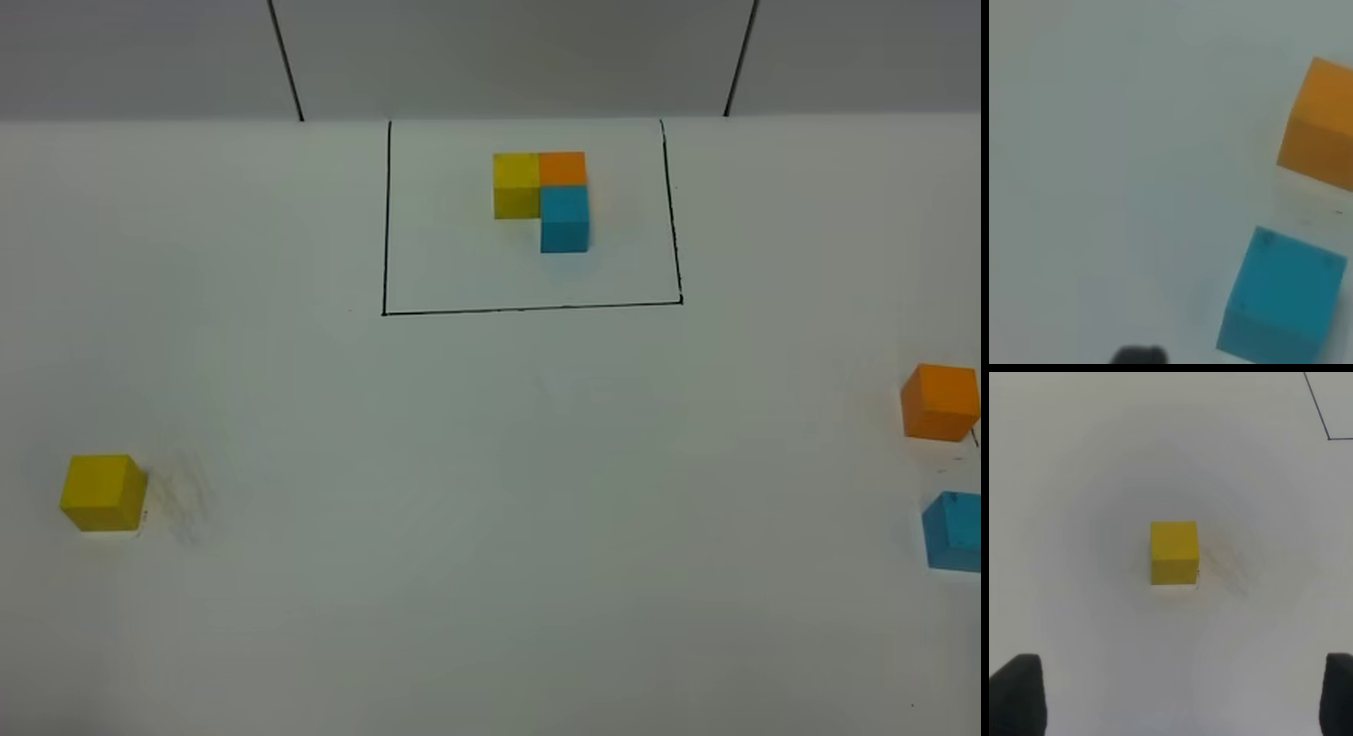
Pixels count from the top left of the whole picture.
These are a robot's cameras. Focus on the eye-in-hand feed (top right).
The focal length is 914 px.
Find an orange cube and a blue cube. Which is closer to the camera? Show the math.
Orange cube: pixel (1335, 121), depth ≈ 41.9 cm
Blue cube: pixel (1283, 300), depth ≈ 36.1 cm
Comparison: 36.1 < 41.9
Closer to the camera: blue cube
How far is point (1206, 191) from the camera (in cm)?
43.4
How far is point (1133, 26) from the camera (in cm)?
49.4
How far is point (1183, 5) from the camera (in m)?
0.51
